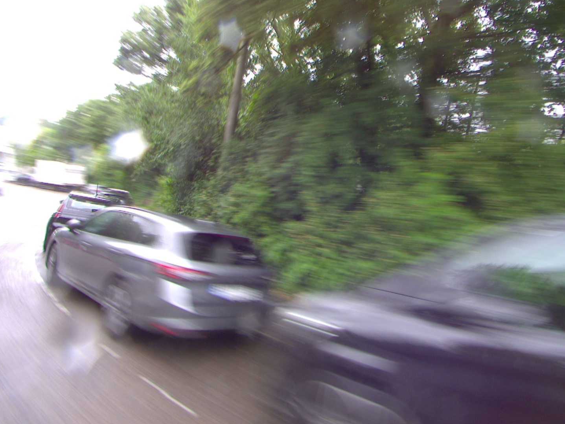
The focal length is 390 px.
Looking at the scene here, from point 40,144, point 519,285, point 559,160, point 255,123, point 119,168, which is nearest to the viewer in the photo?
point 519,285

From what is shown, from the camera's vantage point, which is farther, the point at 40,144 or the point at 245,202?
the point at 40,144

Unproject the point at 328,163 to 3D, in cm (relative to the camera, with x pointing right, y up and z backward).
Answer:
(103, 105, -869)

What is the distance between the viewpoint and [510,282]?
6.94 feet

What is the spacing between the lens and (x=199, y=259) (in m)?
4.32

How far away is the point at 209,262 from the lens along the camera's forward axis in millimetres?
4220

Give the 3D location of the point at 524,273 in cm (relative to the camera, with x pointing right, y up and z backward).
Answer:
(137, -34, -211)

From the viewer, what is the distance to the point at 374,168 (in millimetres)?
9408

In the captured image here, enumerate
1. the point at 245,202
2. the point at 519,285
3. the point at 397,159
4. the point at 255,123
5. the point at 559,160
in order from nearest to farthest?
the point at 519,285 < the point at 559,160 < the point at 397,159 < the point at 245,202 < the point at 255,123

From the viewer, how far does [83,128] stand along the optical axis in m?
68.8

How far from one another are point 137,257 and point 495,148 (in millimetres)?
5238

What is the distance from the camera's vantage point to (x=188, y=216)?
14.3 meters

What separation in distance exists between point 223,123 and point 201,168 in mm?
1695

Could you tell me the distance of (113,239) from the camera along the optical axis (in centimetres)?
509

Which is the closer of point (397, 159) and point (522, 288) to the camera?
point (522, 288)

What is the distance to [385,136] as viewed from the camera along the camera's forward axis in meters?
8.15

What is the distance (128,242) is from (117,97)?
37.2 feet

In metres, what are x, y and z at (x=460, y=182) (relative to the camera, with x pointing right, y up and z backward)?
(3.50, 0.56, -7.43)

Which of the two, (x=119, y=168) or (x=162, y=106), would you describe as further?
(x=119, y=168)

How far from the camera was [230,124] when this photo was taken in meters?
12.4

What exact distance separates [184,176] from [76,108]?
66686 millimetres

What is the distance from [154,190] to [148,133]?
2968 centimetres

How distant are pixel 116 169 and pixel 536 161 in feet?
156
